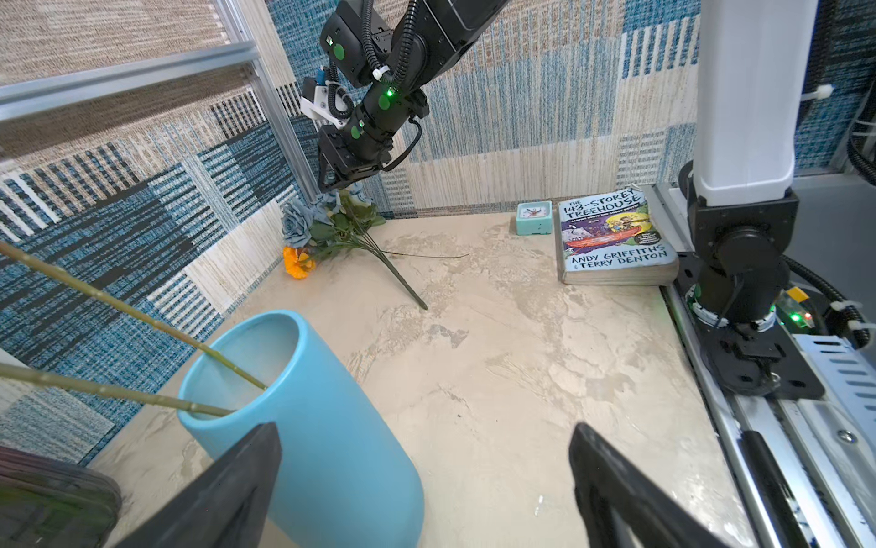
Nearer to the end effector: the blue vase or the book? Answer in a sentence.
The answer is the blue vase.
